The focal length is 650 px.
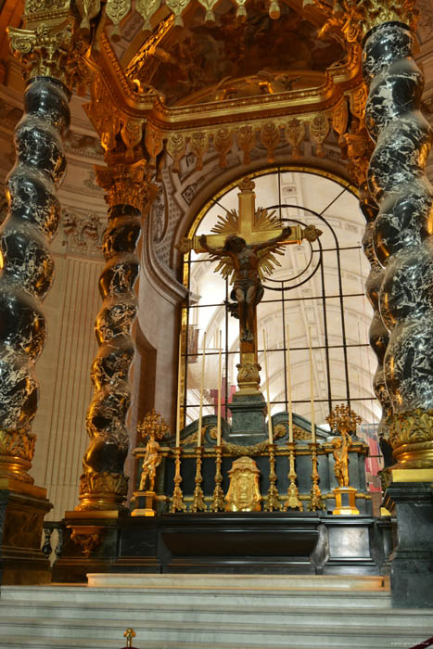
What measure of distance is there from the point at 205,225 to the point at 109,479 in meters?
9.31

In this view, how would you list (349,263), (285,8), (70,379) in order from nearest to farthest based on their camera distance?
(70,379) < (285,8) < (349,263)

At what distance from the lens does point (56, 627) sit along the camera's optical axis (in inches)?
156

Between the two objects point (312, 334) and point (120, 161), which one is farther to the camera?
point (312, 334)

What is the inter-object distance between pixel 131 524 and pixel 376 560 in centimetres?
255

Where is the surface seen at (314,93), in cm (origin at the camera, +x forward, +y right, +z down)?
(873, 132, -311)

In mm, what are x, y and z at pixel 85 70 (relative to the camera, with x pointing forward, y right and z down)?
(7000, -1410, -2736)

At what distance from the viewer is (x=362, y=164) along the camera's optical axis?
27.6 feet

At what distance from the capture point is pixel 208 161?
1535 cm

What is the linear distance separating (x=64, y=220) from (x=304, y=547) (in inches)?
302

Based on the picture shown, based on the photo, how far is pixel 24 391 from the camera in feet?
17.4

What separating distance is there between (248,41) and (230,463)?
10.2 m

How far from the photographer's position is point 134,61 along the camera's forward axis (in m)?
9.18

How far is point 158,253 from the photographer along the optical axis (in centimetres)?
1430

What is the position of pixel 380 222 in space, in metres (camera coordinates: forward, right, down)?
(5.12, 1.29, -0.80)

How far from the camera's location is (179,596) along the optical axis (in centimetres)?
429

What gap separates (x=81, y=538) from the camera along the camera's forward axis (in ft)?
22.7

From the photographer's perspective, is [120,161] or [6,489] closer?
[6,489]

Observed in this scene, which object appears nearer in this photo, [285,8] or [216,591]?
[216,591]

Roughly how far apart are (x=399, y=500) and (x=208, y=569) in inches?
119

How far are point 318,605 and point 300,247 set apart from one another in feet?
44.0

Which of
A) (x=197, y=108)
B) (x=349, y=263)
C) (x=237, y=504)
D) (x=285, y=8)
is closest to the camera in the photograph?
(x=237, y=504)

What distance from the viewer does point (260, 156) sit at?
15641 mm
